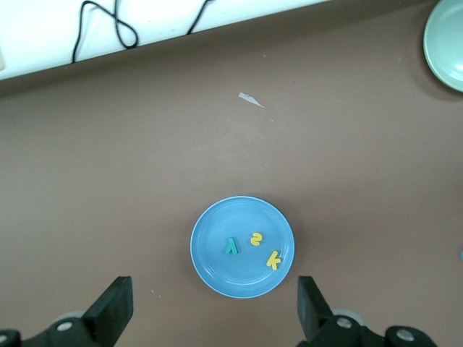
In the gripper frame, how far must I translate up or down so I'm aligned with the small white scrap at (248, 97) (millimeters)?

Up: 182 mm

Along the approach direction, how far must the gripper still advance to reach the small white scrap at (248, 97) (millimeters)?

~402 mm

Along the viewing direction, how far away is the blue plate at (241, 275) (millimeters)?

~551 mm

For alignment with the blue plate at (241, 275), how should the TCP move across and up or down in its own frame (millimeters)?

Right: 26 mm, then down: 165 mm

